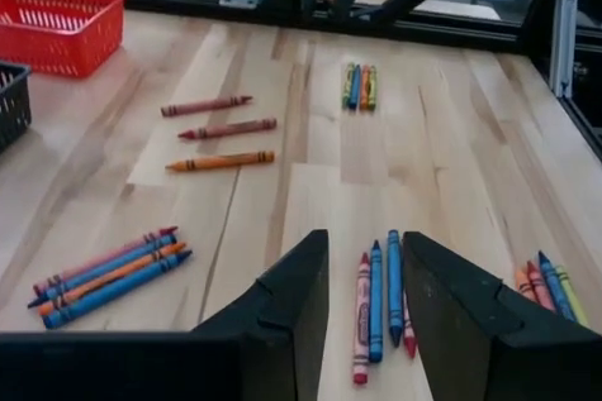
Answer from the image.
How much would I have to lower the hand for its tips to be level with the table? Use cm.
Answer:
16.1cm
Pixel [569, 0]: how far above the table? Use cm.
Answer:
8.8cm
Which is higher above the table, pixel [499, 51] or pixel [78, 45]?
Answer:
Pixel [78, 45]
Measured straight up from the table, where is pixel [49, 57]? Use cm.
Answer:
2.2cm
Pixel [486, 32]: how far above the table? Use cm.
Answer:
1.8cm
